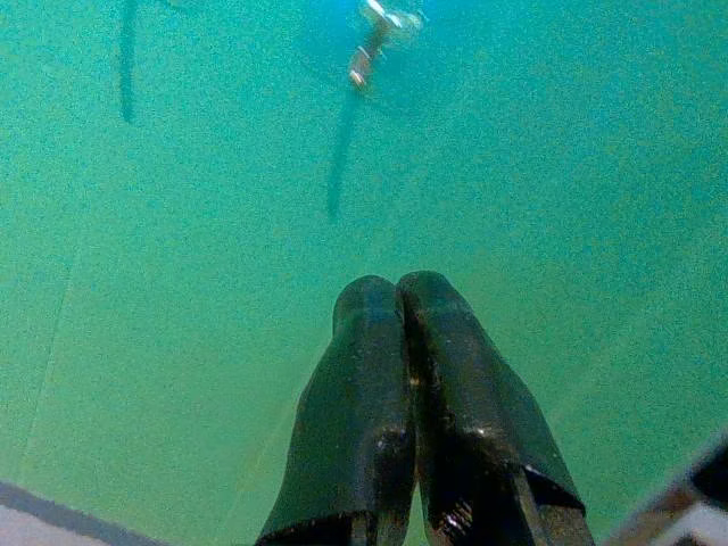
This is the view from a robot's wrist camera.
point (298,26) camera distance ... 181 mm
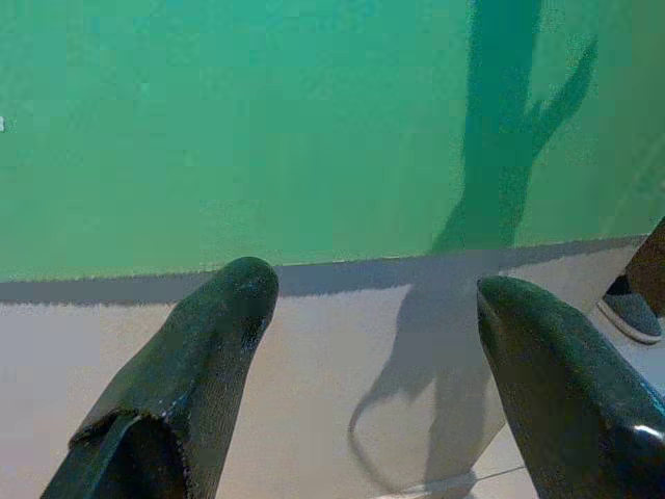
point (491,337) camera distance ... 98 mm
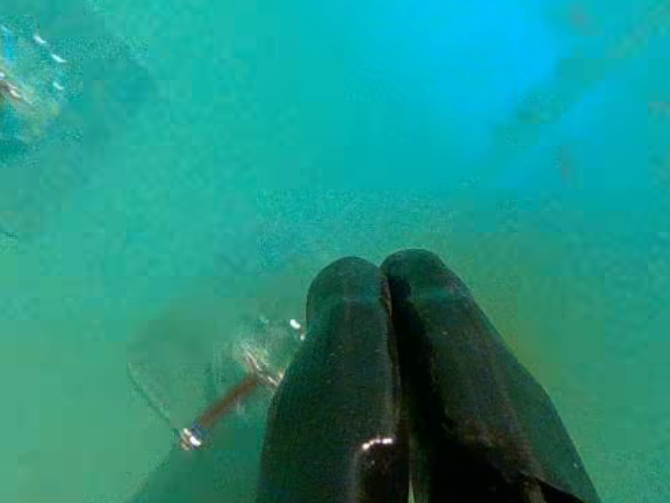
point (381,267) camera distance ... 102 mm
